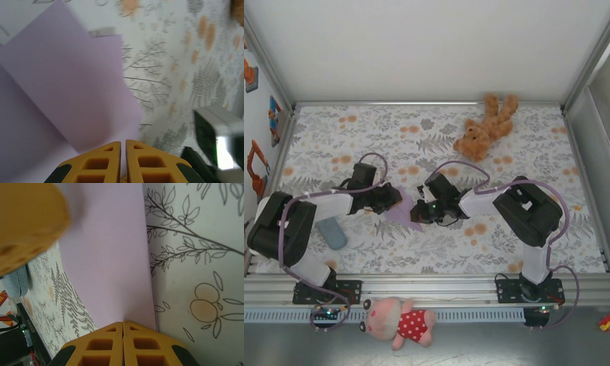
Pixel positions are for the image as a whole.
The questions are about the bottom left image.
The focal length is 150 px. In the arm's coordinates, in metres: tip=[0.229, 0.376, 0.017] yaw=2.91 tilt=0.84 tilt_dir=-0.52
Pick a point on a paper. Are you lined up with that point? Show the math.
Paper: pixel (110, 259)
Where the gripper would land if lowered straight down: (126, 326)
Offset right in the image ≈ -0.012 m
Offset up in the image ≈ 0.041 m
Image right, in the arm's axes = (cos(yaw), sin(yaw)) = (cos(2.91), sin(2.91)) = (-0.973, 0.230)
Image up, in the arm's axes = (-sin(yaw), cos(yaw)) = (-0.230, -0.973)
Move = offset right · image right + offset up · image up = -0.012 · (-0.973, 0.230) + 0.041 · (-0.230, -0.973) = (0.002, -0.043) m
Goal = tip + move = (0.229, 0.376) + (0.002, -0.043) = (0.231, 0.333) m
Distance to move = √(0.002² + (-0.043)²) = 0.043 m
Lined up (within 0.02 m)? 0.043 ≥ 0.02, so no
